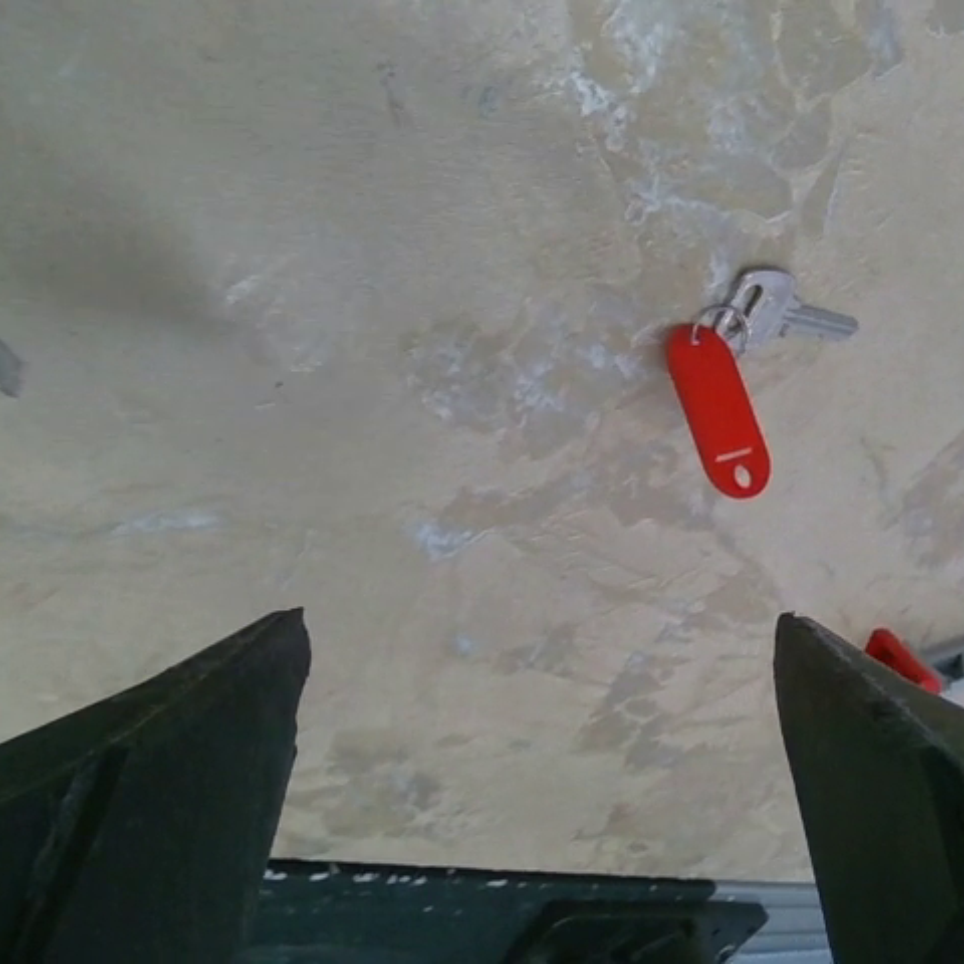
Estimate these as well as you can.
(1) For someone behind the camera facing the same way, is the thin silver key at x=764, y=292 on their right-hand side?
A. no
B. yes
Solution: B
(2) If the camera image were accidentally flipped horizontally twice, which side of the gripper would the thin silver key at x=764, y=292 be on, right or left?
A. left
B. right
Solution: B
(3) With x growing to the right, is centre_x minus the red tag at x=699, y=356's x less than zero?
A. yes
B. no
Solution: A
